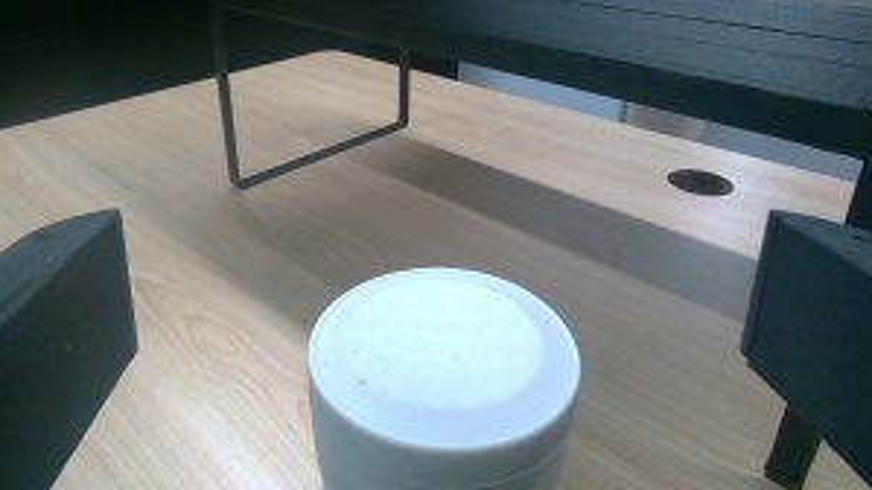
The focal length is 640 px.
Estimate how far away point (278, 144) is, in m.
0.65
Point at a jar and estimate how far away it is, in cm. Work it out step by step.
Location: (441, 398)
Opposite edges: (310, 402), (573, 402)
Apparent size = 573 - 310 = 263 px
Physical size ≈ 5.0 cm
Depth = focal length * physical size / apparent size = 640 * 5.0 / 263 = 12.2 cm
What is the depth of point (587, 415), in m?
0.32
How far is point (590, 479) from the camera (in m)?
0.29
